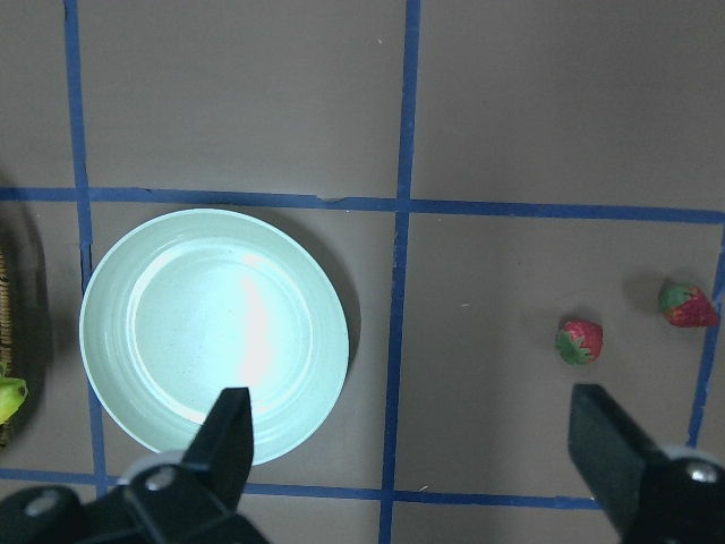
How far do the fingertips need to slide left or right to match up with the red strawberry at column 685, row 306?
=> The TCP must translate sideways to align with the red strawberry at column 685, row 306, by 0.205 meters to the right.
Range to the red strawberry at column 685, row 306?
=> The red strawberry at column 685, row 306 is at a depth of 0.371 meters.
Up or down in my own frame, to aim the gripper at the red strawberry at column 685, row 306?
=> In gripper coordinates, the vertical direction toward the red strawberry at column 685, row 306 is down.
